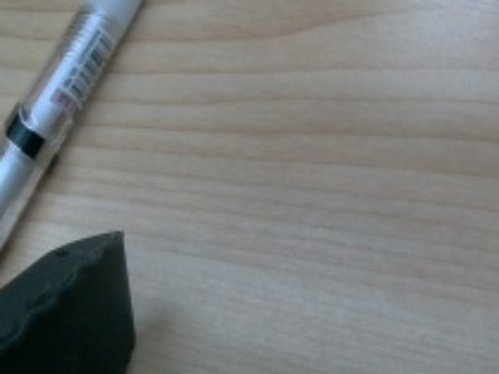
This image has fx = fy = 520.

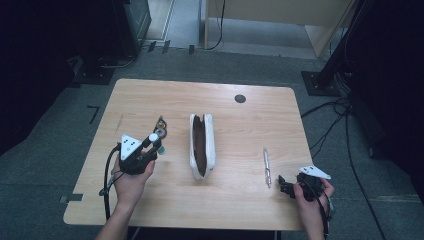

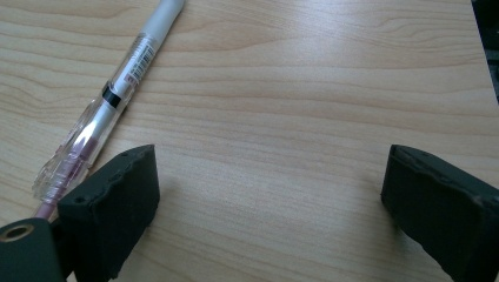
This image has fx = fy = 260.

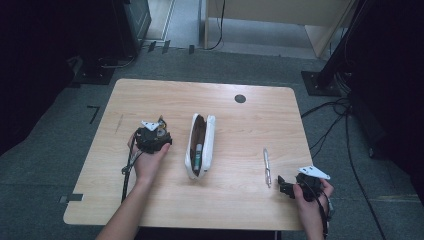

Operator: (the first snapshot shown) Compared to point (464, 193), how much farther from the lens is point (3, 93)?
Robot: 0.030 m
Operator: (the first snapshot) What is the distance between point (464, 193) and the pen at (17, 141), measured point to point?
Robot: 0.095 m
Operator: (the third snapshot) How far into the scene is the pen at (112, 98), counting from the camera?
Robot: 0.109 m
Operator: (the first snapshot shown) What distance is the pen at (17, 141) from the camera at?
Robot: 0.116 m
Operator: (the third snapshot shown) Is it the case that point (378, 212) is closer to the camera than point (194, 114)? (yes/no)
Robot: yes
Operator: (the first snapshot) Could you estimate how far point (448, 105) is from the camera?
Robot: 0.121 m
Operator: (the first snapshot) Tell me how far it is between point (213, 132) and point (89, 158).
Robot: 0.029 m
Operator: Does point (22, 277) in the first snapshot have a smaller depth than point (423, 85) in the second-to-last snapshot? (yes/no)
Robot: yes
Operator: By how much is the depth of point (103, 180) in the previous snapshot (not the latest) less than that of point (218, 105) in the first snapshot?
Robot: 0.067 m
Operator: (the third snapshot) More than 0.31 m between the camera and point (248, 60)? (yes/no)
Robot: no
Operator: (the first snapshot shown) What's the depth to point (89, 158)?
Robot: 0.125 m
